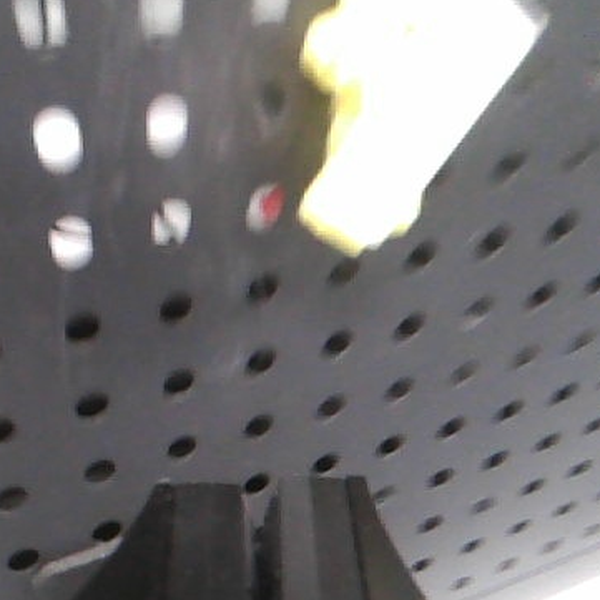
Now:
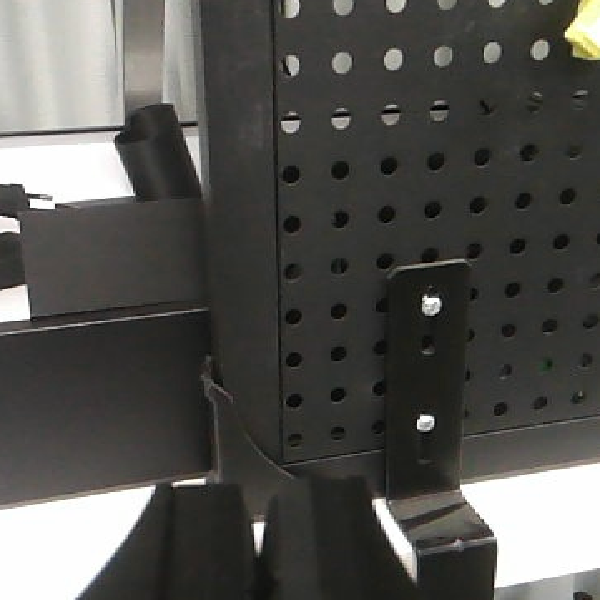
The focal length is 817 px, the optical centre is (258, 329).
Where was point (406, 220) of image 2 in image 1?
[51, 497]
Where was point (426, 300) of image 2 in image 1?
hidden
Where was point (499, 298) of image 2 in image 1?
hidden
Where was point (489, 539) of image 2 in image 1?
out of view
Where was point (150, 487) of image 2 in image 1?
out of view
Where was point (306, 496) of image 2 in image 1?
on the gripper
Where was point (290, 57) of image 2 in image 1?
out of view
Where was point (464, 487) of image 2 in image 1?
out of view
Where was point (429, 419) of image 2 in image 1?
out of view
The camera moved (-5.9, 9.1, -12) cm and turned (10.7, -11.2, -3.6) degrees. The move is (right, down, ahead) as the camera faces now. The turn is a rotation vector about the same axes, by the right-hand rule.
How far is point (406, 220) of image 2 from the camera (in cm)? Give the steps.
Same point in image 1: (51, 497)
Lens distortion: small
Without the rotation = (51, 497) rotated by (-10.7, 11.2, 3.6) degrees = (193, 647)
Shift in y = 647 - 220 = 427 px
Pixels from centre = 647 - 329 = 318 px
Depth = (focal length · move down - pixels from centre · move ahead) / shift = (817 · 9.1 - 318 · (-12)) / 427 = (7434.7 - (-3816)) / 427 = 11250.7 / 427 = 26.3 cm
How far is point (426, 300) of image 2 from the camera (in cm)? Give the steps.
Same point in image 1: hidden, so can't triangulate
Estimated depth ≈ 27.3 cm
